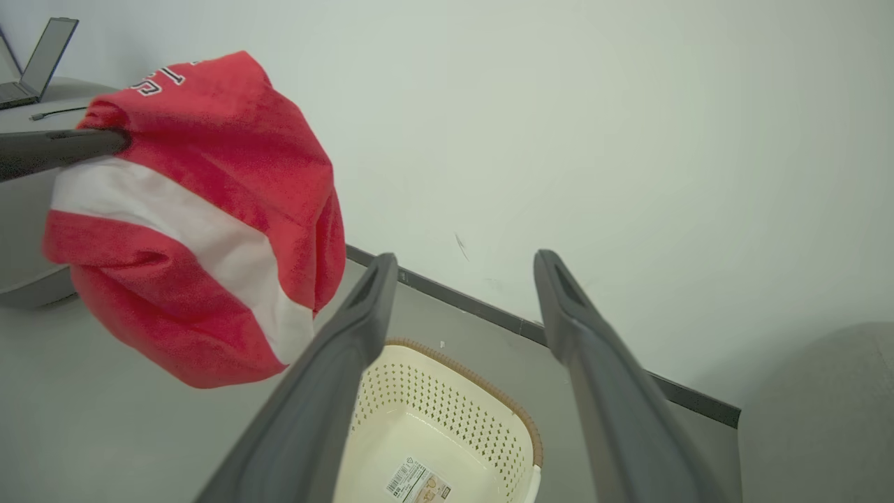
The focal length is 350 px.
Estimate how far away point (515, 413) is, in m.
0.438
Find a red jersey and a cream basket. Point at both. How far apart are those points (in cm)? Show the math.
Red jersey: pixel (203, 210), depth: about 16.4 cm
Cream basket: pixel (426, 409), depth: about 56.0 cm
Difference across the image: about 29.0 cm
Depth difference = 56.0 - 16.4 = 39.6 cm
Total distance = sqrt(difference across the image^2 + depth difference^2) = sqrt(29.0^2 + 39.6^2) = 49.1 cm
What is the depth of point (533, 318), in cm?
68.9
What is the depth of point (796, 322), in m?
0.438
